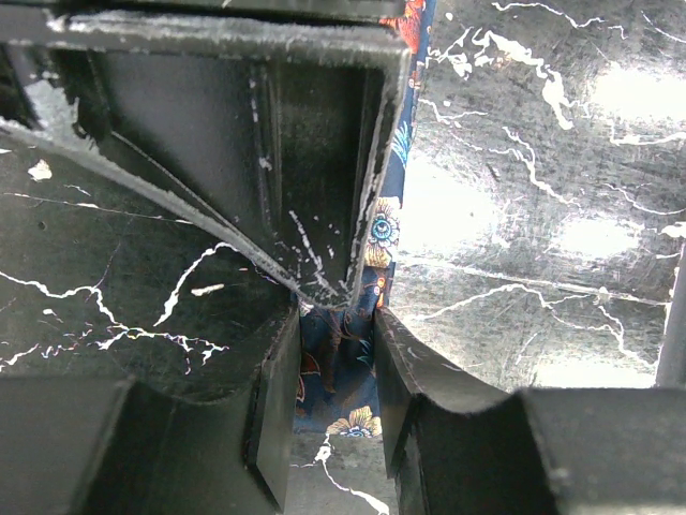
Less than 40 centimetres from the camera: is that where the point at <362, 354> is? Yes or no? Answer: yes
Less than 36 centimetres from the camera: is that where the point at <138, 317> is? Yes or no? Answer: yes
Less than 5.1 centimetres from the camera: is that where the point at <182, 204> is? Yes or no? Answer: no
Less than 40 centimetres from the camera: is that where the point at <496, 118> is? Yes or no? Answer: yes
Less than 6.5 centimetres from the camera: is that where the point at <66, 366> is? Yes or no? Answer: no
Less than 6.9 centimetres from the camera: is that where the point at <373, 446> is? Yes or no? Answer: no
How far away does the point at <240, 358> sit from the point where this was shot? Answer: approximately 9.2 centimetres
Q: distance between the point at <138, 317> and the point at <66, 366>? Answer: approximately 2.9 centimetres
